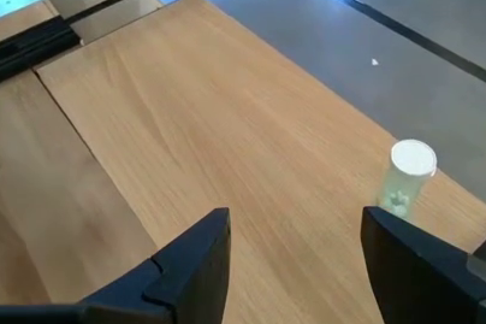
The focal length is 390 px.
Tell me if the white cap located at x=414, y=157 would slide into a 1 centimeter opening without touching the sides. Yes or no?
no
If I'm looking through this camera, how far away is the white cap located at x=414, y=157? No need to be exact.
23 centimeters
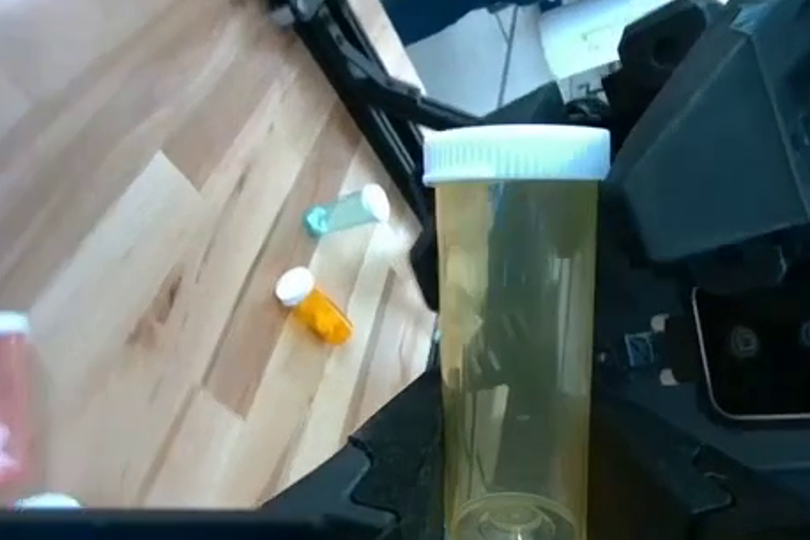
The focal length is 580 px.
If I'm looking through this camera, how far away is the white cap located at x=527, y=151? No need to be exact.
8 centimeters
